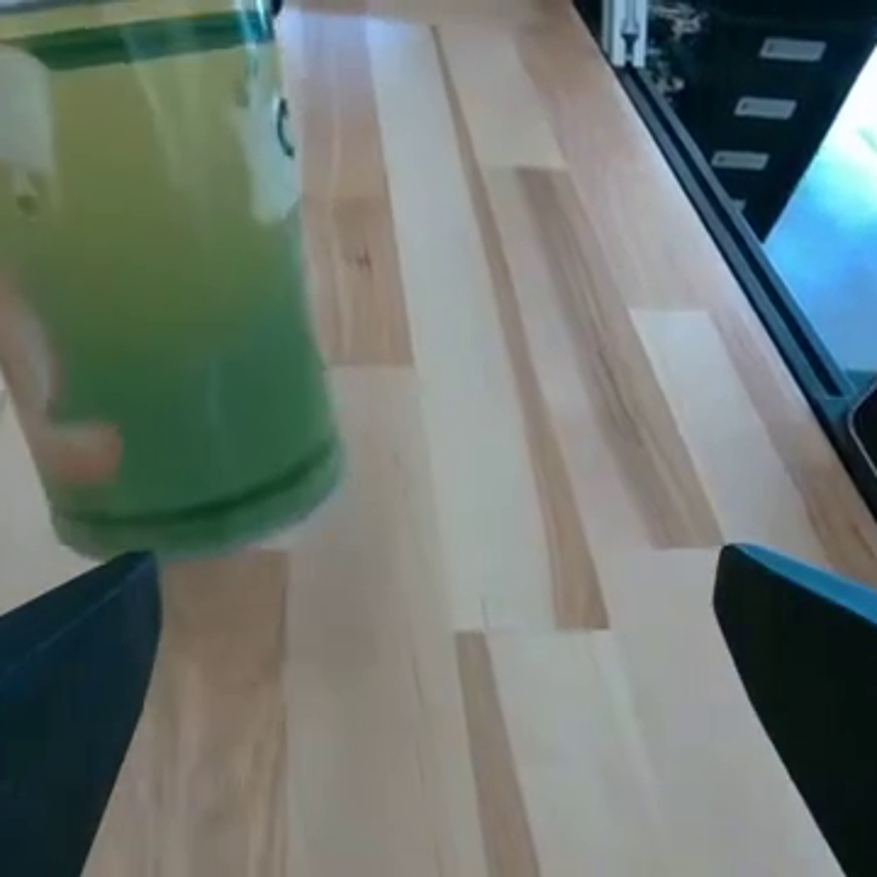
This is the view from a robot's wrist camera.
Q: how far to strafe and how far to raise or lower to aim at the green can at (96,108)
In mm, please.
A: 52 left; 63 up
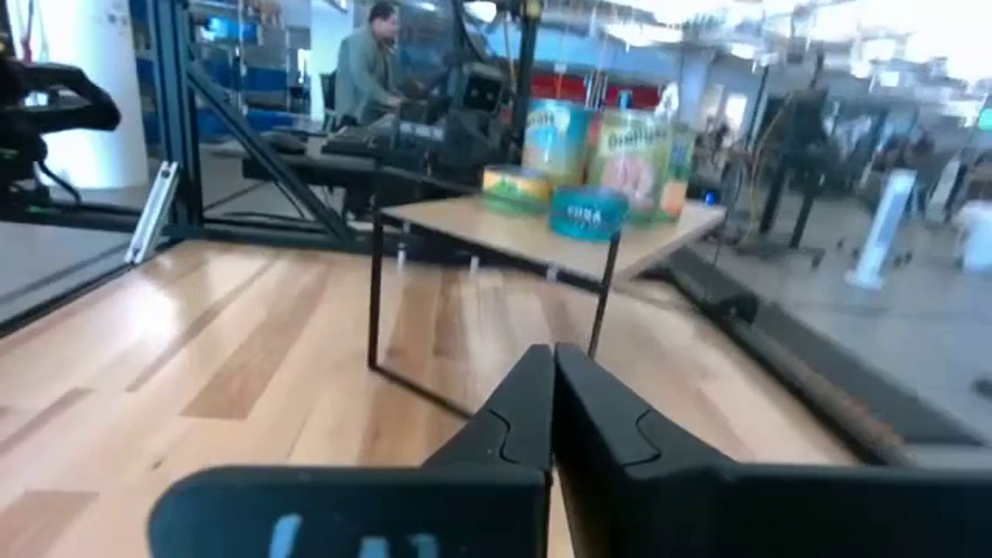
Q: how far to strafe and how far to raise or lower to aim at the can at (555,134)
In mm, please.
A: 43 right; 19 up
